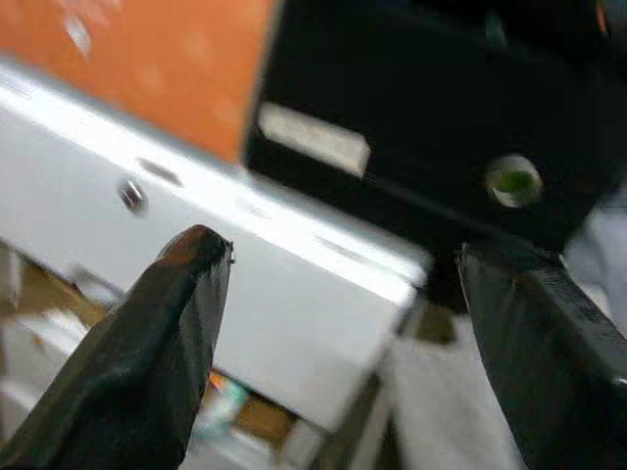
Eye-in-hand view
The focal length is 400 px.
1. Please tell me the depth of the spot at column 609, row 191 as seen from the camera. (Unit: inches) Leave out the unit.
7.9
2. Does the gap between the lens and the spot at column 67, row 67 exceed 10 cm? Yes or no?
yes
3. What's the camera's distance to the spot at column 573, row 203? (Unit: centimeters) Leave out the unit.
20.9
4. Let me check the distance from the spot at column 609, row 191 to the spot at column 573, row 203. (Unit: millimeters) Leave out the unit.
16
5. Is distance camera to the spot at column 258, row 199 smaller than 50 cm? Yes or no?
yes
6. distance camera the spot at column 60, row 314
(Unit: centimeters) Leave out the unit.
49.0
